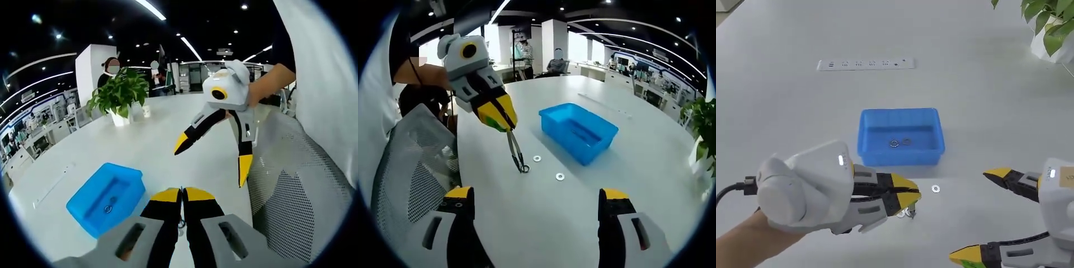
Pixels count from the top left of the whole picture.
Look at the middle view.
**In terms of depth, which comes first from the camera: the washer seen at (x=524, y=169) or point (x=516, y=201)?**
Point (x=516, y=201).

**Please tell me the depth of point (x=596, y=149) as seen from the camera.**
191 millimeters.

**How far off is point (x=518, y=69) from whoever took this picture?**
2088 millimeters.

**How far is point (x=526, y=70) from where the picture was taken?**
2358 millimeters.

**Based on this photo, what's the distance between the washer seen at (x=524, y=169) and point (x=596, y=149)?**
135 millimeters.

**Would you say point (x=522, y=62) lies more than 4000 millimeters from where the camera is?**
No.

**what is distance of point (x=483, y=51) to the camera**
138 millimeters.

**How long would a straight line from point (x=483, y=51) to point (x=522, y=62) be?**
2375 millimeters.

